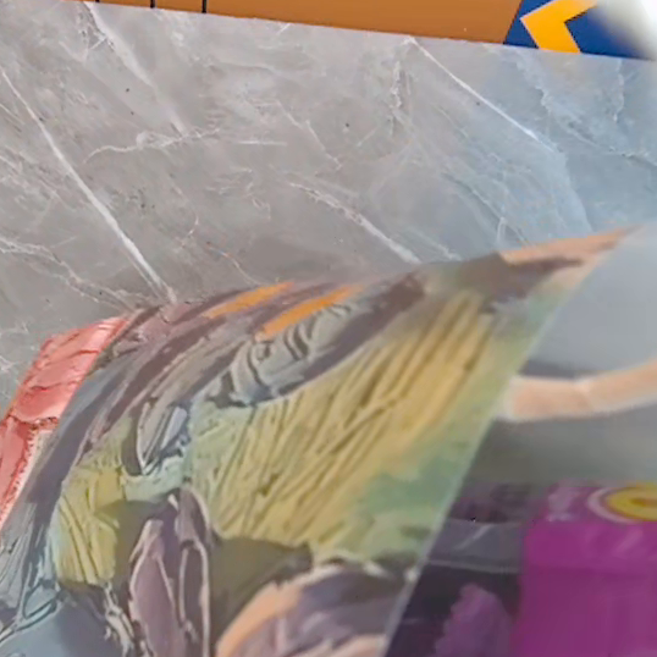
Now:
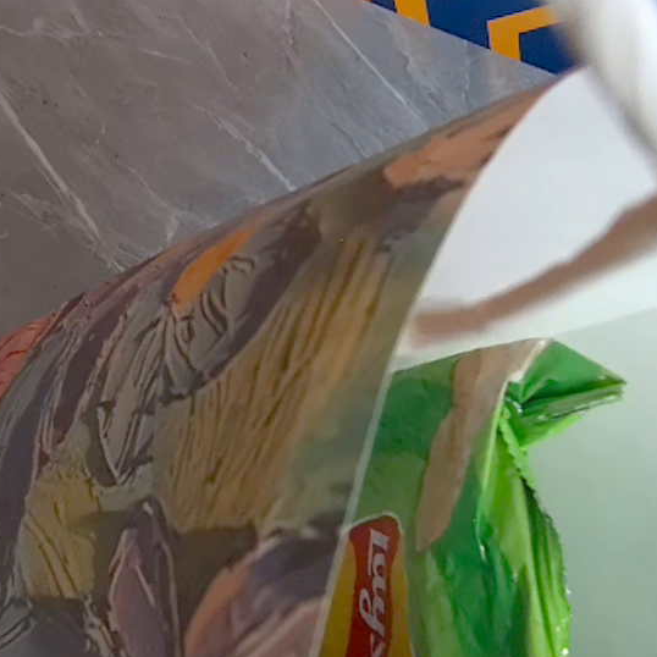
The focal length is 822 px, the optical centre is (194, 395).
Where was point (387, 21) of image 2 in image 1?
[517, 59]
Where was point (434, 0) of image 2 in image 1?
[576, 24]
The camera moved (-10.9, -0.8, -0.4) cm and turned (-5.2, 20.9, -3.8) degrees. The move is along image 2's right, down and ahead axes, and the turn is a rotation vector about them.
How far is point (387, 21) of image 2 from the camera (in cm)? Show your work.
In image 1: (517, 59)
Lens distortion: small, but non-square pixels can throw off triangulation
Estimated depth ≈ 55.9 cm
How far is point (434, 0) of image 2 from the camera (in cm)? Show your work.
In image 1: (576, 24)
Lens distortion: small, but non-square pixels can throw off triangulation
Estimated depth ≈ 58.8 cm
